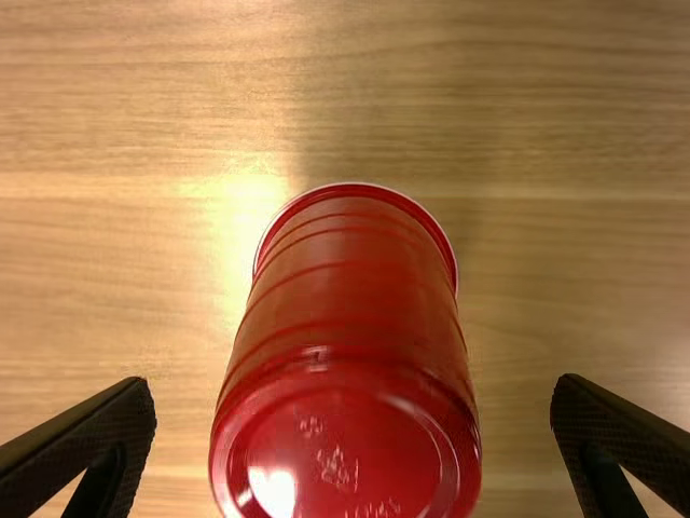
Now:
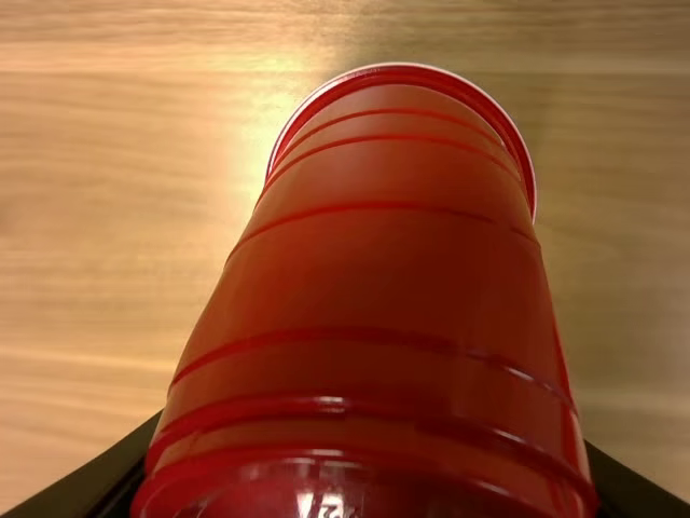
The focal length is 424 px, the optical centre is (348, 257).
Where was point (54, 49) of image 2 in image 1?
[31, 179]
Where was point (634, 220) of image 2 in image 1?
[558, 316]
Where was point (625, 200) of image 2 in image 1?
[548, 299]
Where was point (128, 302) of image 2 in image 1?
hidden
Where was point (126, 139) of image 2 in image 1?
[95, 255]
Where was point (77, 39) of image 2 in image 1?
[53, 171]
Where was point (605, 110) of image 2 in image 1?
[521, 226]
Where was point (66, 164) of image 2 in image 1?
[34, 277]
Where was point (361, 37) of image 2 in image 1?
[310, 170]
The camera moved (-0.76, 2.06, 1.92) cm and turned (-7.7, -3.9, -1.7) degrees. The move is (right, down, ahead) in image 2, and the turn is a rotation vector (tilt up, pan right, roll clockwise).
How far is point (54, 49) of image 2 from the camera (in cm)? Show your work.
Same point in image 1: (31, 179)
Lens distortion: small
Corrected for the turn = (31, 179) rotated by (7.7, 3.9, 1.7) degrees = (67, 114)
Shift in y = 114 − 49 = 65 px
Pixels from centre = 114 − 257 = -143 px
Depth = (focal length × move down − pixels from centre × move ahead) ÷ shift = (424 × 2.06 − (-143) × 1.92) ÷ 65 = (873.44 − (-274.56)) ÷ 65 = 1148 ÷ 65 = 17.7 cm
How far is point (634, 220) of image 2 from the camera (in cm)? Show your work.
Same point in image 1: (558, 316)
Lens distortion: small
Corrected for the turn = (558, 316) rotated by (7.7, 3.9, 1.7) degrees = (592, 267)
Shift in y = 267 − 220 = 47 px
Pixels from centre = 267 − 257 = 10 px
Depth = (focal length × move down − pixels from centre × move ahead) ÷ shift = (424 × 2.06 − 10 × 1.92) ÷ 47 = (873.44 − 19.2) ÷ 47 = 854.24 ÷ 47 = 18.2 cm
